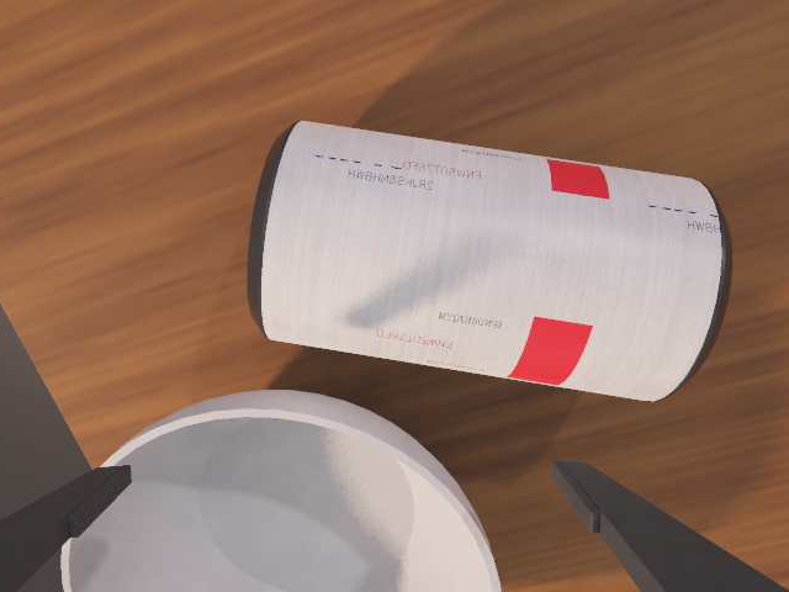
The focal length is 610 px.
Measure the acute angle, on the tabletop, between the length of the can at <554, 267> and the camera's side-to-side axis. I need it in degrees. 9
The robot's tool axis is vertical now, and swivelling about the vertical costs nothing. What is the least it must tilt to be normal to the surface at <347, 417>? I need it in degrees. 83
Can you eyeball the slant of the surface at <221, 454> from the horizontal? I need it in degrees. 0
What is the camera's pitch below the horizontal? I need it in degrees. 71
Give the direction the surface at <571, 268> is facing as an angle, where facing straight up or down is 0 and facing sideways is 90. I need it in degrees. 18
